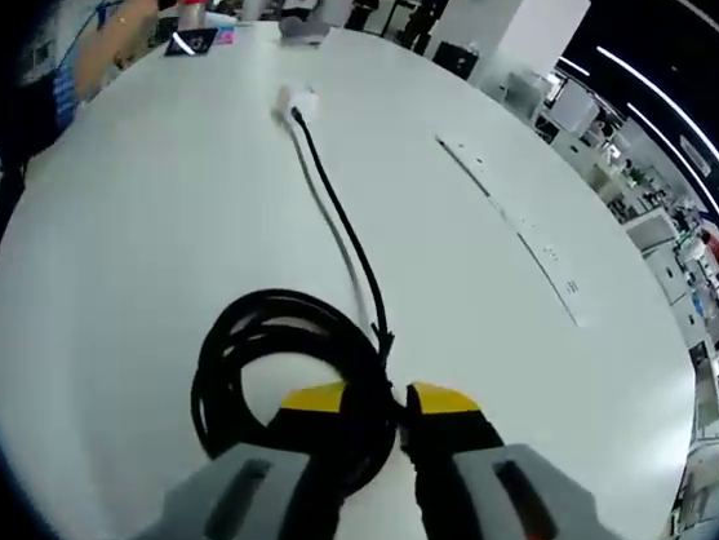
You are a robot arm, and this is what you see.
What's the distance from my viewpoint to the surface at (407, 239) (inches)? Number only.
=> 8.0
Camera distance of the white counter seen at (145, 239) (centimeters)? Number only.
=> 14.2
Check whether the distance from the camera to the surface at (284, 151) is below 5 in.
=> no
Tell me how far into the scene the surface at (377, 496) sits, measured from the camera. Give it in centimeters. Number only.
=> 9.8
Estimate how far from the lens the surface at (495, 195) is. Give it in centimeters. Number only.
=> 28.7
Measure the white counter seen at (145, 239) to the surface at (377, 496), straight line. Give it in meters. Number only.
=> 0.205
